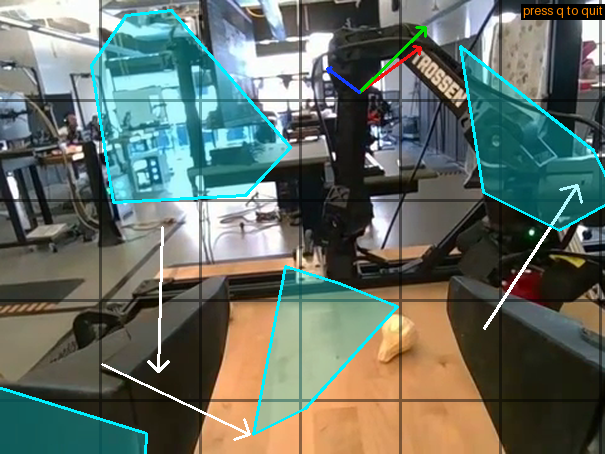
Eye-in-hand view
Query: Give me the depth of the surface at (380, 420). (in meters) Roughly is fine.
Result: 0.4 m
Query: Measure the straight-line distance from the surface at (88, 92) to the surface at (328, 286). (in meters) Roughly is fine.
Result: 4.7 m
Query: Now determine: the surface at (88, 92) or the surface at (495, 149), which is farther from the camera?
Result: The surface at (88, 92)
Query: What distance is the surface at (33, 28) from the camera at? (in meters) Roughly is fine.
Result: 4.4 m
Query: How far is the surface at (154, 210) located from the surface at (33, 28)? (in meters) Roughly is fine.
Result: 2.3 m
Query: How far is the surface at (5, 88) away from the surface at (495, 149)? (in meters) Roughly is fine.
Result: 4.9 m
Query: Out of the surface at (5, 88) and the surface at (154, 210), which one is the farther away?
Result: The surface at (154, 210)
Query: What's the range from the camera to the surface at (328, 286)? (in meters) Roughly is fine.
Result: 0.7 m
